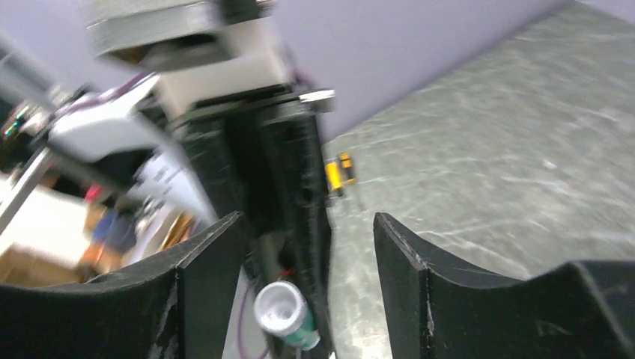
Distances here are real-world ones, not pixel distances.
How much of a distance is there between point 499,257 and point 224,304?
474mm

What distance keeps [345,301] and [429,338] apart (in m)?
0.518

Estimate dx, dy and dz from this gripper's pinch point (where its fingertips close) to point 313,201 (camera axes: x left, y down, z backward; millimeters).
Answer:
(-1, -7, -11)

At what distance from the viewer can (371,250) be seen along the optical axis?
23.33 inches

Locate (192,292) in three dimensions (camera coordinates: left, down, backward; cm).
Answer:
(3.6, 3.1, -8.9)

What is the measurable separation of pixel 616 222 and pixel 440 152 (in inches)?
11.12

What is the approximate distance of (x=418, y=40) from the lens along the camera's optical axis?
697mm

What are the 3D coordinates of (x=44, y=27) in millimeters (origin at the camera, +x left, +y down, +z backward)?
(511, -277, -590)

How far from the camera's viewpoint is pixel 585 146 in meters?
0.505

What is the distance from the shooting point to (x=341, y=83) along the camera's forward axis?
73.6 cm

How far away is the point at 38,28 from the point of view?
59.0cm

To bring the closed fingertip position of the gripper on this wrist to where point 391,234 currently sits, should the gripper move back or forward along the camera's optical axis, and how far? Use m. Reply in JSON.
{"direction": "back", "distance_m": 0.038}

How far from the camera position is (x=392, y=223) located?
12.3cm

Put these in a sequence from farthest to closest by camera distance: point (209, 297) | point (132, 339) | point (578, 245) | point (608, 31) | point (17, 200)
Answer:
point (17, 200), point (608, 31), point (578, 245), point (209, 297), point (132, 339)

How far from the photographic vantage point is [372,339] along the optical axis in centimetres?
50.3

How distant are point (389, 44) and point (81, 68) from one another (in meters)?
0.631

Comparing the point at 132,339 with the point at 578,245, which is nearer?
the point at 132,339

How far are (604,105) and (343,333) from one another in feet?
1.861

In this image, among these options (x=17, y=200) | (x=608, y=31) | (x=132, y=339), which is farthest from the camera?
(x=17, y=200)

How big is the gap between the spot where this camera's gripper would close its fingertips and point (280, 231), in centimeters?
3.5

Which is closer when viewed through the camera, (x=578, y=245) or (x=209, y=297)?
(x=209, y=297)

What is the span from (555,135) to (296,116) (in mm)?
566

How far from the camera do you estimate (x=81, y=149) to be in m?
0.381

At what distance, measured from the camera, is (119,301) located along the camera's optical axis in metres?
0.057

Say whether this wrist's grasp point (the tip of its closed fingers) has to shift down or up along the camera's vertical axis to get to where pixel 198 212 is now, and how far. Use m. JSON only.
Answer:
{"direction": "down", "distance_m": 0.034}

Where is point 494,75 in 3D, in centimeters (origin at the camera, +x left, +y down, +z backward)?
(-35.7, -21.4, -67.2)
